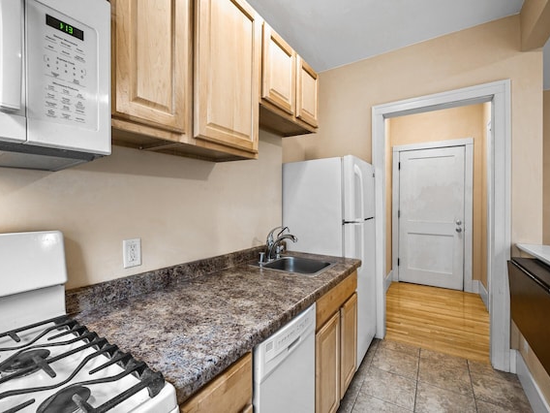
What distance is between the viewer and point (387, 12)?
203 centimetres

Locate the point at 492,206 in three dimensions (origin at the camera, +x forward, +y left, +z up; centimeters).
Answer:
(213, -169, 0)

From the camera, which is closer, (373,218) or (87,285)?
(87,285)

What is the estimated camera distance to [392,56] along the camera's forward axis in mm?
2555

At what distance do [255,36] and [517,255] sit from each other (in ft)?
7.63

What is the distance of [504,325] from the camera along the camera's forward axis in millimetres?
2085

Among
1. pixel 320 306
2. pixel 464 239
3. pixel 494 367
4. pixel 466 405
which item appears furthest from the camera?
pixel 464 239

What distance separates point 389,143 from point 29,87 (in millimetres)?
4379

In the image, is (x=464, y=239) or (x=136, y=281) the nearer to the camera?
(x=136, y=281)

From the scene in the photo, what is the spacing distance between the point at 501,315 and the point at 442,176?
2.35 meters

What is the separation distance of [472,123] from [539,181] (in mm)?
2168

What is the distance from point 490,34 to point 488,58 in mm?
182

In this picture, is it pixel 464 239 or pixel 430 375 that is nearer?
pixel 430 375

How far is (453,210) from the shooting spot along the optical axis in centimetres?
388

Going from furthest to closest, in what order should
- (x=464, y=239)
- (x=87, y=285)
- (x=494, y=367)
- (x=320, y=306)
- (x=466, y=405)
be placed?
(x=464, y=239) → (x=494, y=367) → (x=466, y=405) → (x=320, y=306) → (x=87, y=285)

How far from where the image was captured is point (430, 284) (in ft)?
13.3

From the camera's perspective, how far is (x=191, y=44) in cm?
110

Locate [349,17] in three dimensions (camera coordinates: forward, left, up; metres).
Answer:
(2.08, -0.56, 1.43)

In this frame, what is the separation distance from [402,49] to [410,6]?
561 millimetres

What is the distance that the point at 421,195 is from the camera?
13.5ft

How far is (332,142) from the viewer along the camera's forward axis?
2.89 metres

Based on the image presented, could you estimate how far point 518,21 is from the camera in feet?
6.69

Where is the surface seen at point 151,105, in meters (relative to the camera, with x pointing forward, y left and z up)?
(0.96, 0.43, 0.35)
